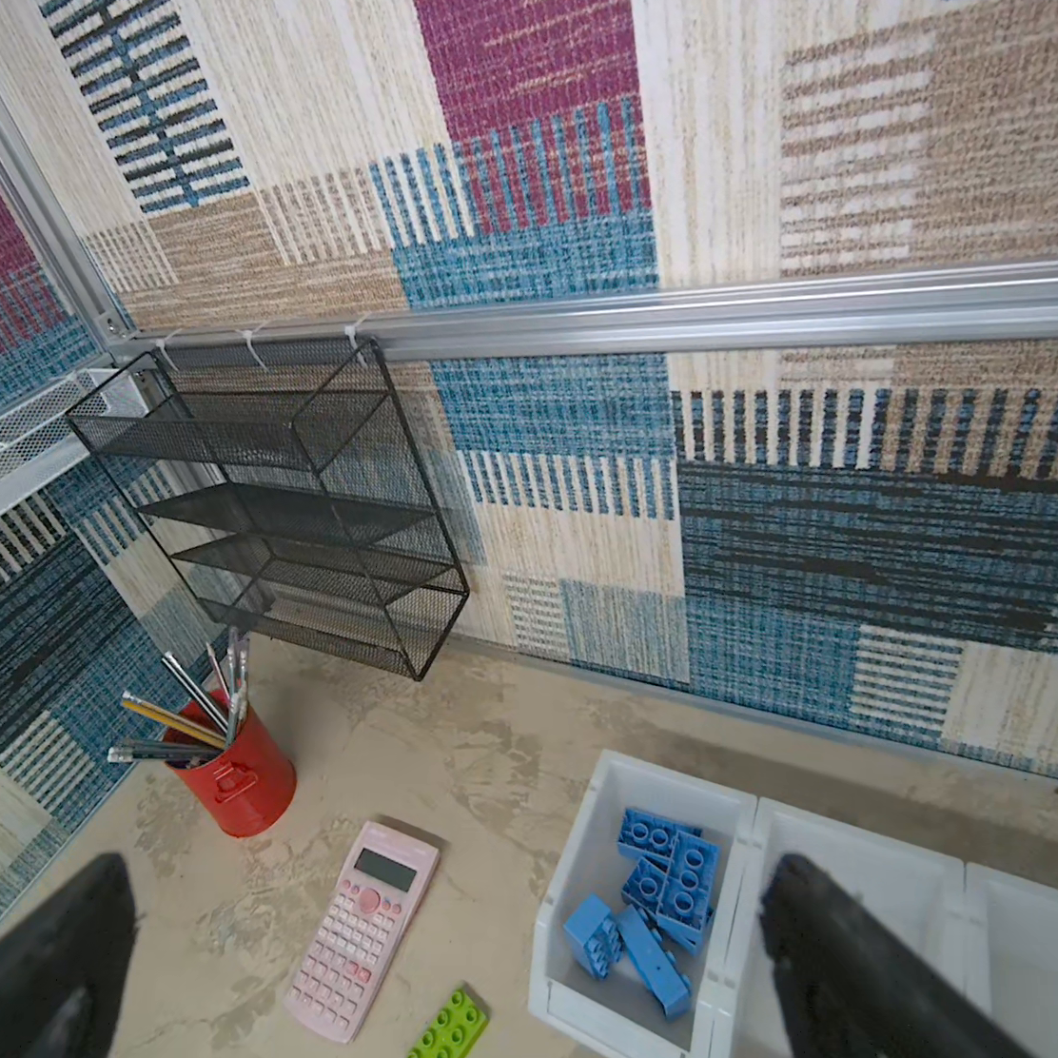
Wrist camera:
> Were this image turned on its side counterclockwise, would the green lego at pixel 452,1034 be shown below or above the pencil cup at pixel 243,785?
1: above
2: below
1
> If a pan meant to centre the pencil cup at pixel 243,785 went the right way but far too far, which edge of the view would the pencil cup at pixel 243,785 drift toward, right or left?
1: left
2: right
2
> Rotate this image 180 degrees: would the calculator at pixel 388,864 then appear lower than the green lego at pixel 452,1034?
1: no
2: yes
2
